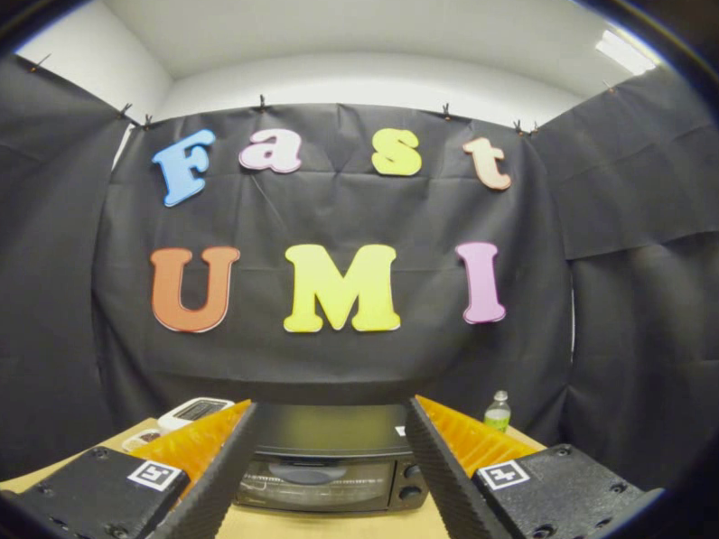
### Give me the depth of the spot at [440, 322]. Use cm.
85.7 cm

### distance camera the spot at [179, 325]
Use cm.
73.8 cm

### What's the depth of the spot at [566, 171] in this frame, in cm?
97.4 cm

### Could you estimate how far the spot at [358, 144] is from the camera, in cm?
105.7 cm

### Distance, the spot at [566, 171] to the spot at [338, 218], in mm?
1062 mm

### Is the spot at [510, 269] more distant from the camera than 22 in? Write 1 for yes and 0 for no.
1

